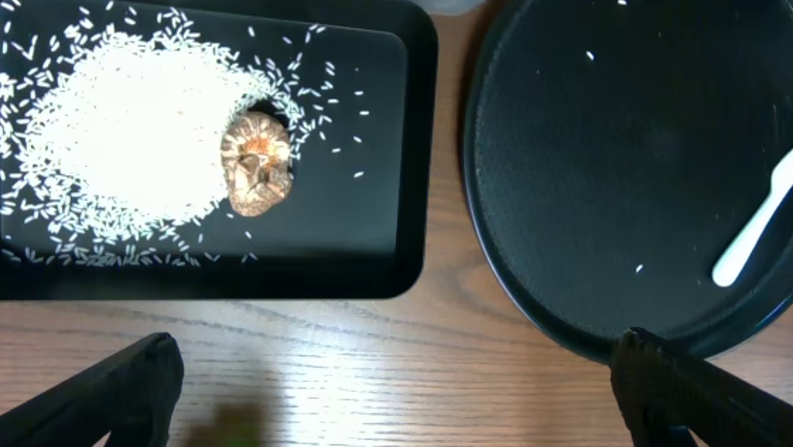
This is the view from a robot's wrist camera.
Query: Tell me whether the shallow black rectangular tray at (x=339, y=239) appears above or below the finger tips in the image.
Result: Above.
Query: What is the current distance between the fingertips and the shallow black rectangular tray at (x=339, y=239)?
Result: 231 mm.
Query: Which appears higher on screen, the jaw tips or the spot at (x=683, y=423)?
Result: The jaw tips.
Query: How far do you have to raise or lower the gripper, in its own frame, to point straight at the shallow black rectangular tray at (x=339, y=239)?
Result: 100 mm down.
